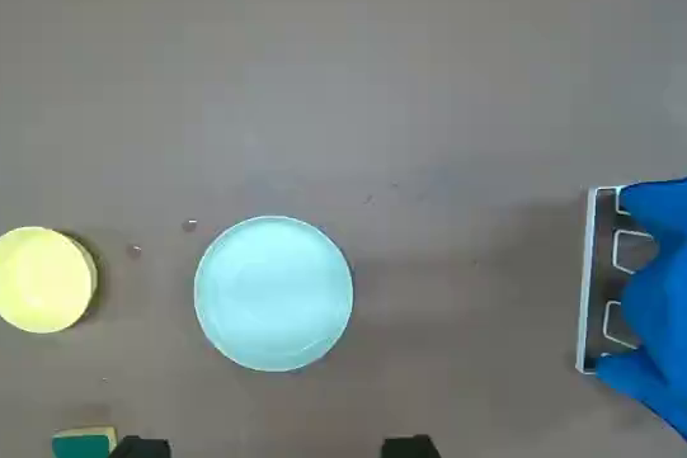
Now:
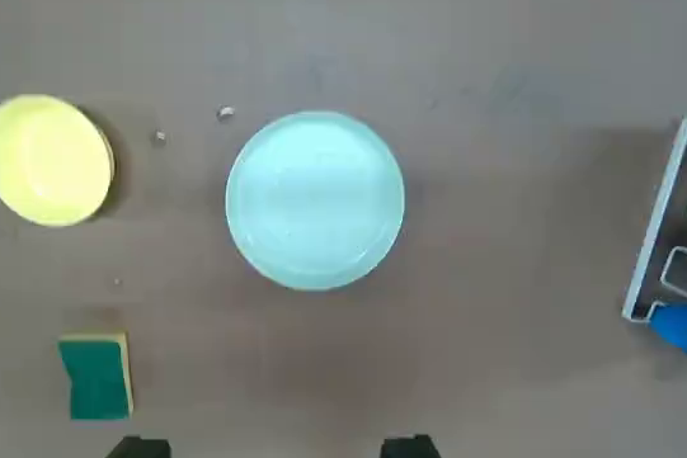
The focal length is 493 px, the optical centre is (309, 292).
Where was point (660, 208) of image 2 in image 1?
[587, 269]
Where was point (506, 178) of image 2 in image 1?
[442, 255]
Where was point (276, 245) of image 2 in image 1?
[243, 334]
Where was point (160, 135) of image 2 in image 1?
[136, 248]
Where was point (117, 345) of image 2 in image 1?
[105, 438]
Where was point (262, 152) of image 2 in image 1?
[223, 254]
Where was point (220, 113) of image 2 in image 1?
[186, 225]
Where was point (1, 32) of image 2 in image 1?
[1, 178]
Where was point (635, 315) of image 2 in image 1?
[586, 368]
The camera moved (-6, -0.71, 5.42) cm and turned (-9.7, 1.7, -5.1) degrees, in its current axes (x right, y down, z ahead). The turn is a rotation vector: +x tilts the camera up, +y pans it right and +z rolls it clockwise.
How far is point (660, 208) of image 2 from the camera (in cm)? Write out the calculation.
In image 1: (587, 269)
Lens distortion: small
With the camera's turn undone = (587, 269) rotated by (9.7, -1.7, 5.1) degrees = (577, 210)
Shift in x = 577 − 660 = -83 px
Pixels from centre = 577 − 309 = 268 px
Depth = (focal length × move right − pixels from centre × move ahead) ÷ shift = (493 × (-6) − 268 × 5.42) ÷ (-83) = (-2958 − 1452.56) ÷ (-83) = -4410.56 ÷ (-83) = 53.1 cm
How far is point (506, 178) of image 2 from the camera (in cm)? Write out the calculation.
In image 1: (442, 255)
Lens distortion: small
With the camera's turn undone = (442, 255) rotated by (9.7, -1.7, 5.1) degrees = (436, 182)
Shift in x = 436 − 506 = -70 px
Pixels from centre = 436 − 309 = 127 px
Depth = (focal length × move right − pixels from centre × move ahead) ÷ shift = (493 × (-6) − 127 × 5.42) ÷ (-70) = (-2958 − 688.34) ÷ (-70) = -3646.34 ÷ (-70) = 52.1 cm
